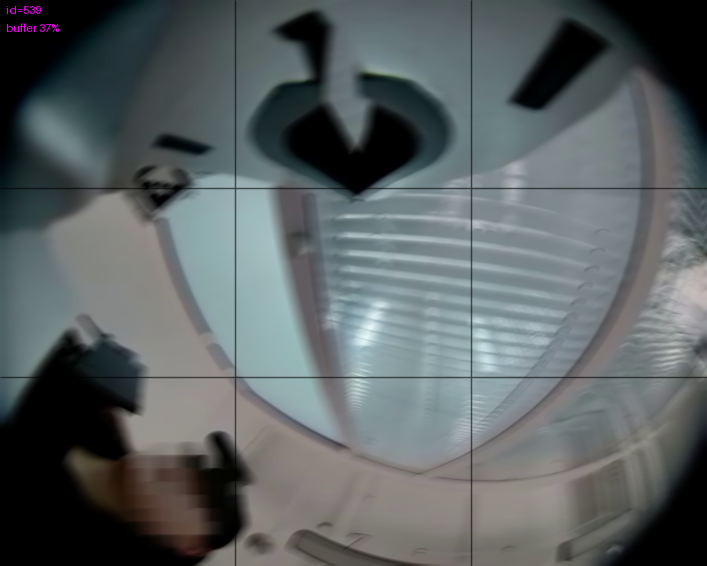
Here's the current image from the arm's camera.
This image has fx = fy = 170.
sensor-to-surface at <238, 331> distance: 532mm
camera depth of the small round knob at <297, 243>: 184mm
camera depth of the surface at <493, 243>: 138mm
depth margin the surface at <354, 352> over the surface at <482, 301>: 108mm
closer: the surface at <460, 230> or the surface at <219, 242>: The surface at <460, 230>
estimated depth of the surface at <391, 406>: 301mm
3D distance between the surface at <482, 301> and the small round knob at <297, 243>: 216mm
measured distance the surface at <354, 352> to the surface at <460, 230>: 228mm
